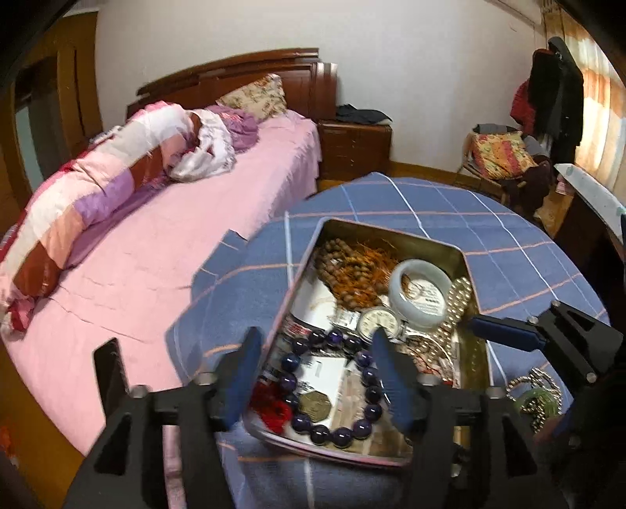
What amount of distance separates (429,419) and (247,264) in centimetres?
22.5

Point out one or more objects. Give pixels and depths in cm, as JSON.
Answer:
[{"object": "bed", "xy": [164, 251], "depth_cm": 49.0}, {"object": "jewelry tin", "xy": [459, 257], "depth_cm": 21.1}, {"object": "floral pillow", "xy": [254, 96], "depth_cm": 130.3}, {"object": "wooden nightstand", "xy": [354, 147], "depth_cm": 154.5}]

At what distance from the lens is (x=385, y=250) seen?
23.8 cm

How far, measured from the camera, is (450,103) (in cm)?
146.9

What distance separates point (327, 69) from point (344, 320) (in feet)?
6.127

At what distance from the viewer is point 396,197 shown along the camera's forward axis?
13.97 inches

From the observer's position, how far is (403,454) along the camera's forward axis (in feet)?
0.387

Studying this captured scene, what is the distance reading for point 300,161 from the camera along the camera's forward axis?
1026 mm

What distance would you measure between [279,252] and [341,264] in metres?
0.073

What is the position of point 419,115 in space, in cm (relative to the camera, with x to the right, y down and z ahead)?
(88.9, -132.8, 162.0)

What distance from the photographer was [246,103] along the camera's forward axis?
1.304 meters

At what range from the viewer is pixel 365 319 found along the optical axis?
18.2 cm

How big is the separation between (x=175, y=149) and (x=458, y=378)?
102.9 centimetres

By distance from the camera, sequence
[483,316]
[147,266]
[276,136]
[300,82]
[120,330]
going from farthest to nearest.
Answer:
1. [300,82]
2. [276,136]
3. [147,266]
4. [120,330]
5. [483,316]

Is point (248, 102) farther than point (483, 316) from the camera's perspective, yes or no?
Yes

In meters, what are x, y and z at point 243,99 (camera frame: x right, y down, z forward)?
(-0.495, -1.178, 1.305)

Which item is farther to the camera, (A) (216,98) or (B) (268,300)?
(A) (216,98)

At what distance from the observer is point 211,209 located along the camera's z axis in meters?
0.620
